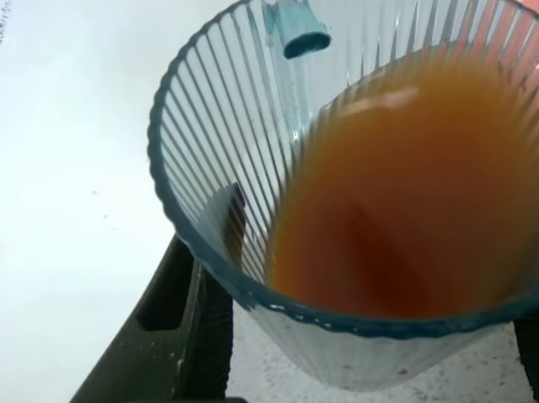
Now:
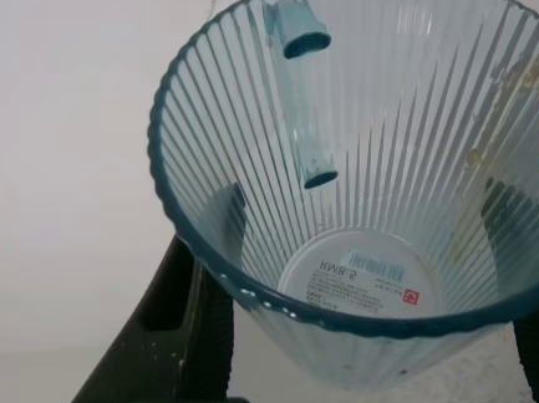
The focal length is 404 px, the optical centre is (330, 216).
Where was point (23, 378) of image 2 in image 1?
out of view
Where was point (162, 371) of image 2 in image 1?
on the gripper
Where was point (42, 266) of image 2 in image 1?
out of view
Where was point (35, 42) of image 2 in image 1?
out of view
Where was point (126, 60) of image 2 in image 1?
out of view
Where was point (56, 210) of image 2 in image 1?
out of view
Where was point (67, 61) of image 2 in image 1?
out of view
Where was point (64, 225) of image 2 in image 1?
out of view
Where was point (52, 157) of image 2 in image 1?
out of view
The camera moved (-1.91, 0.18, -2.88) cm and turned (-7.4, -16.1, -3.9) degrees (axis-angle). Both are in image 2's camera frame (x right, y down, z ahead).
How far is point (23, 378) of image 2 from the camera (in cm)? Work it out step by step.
In image 1: out of view, so can't triangulate
Depth by eye ≈ 56.6 cm
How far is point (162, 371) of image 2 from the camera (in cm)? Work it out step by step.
In image 1: it moves with the camera, so can't triangulate
Depth by eye ≈ 6.9 cm
